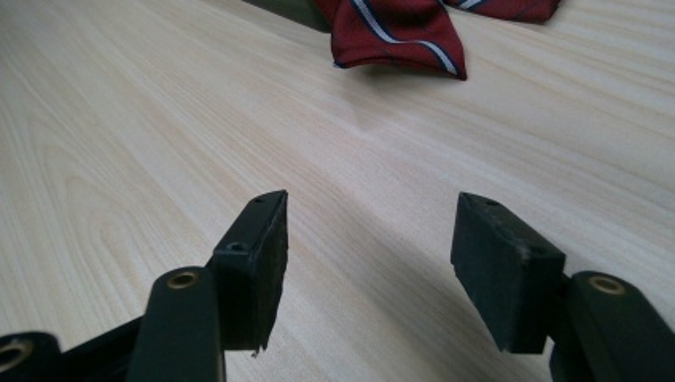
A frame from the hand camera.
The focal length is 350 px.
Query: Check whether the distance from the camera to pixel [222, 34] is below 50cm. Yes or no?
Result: yes
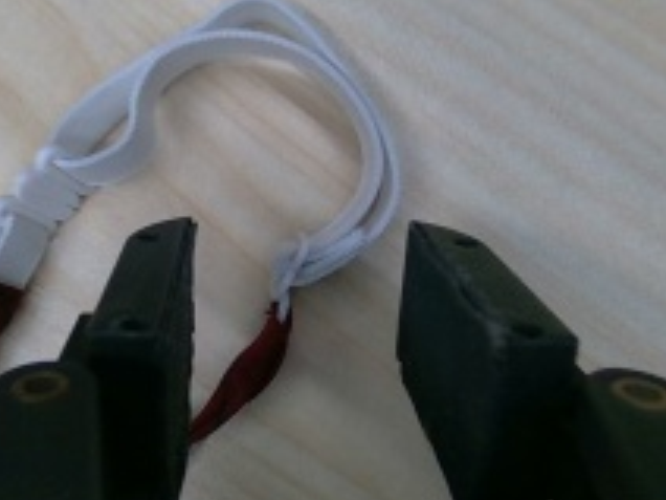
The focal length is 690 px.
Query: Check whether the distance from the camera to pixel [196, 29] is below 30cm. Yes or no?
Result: yes
